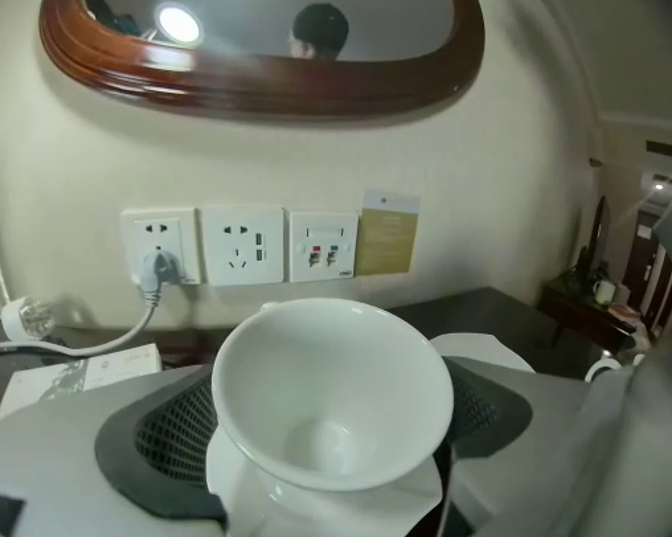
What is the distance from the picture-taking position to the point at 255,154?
18.7 cm

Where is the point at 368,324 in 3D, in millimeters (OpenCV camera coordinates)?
(17, 30, 104)

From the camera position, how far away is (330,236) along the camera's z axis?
0.243m

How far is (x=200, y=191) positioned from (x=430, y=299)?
0.398m

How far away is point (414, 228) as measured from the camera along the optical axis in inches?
11.61

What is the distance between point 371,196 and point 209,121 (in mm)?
208

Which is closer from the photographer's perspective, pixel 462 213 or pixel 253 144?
pixel 253 144

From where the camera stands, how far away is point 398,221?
0.919 ft

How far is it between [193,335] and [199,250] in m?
0.115

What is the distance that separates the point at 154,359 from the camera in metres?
0.132

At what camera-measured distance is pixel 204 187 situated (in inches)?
6.98

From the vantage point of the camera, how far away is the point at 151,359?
0.131 meters

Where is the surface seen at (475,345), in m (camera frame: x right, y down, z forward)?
(0.170, 0.094, 0.209)

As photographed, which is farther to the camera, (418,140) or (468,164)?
(468,164)

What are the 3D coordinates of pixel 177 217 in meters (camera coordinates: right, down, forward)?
(-0.165, -0.053, 0.172)

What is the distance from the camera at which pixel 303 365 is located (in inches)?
4.06

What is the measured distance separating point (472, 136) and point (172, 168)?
0.457 metres

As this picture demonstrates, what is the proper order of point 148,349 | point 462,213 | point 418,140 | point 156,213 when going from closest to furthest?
point 148,349 → point 156,213 → point 418,140 → point 462,213

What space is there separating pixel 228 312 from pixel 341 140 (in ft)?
0.831

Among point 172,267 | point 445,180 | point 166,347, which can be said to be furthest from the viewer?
point 445,180

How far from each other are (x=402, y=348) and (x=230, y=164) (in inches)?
8.85

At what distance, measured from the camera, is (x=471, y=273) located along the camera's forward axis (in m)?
0.393

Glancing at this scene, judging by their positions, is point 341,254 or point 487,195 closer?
point 341,254
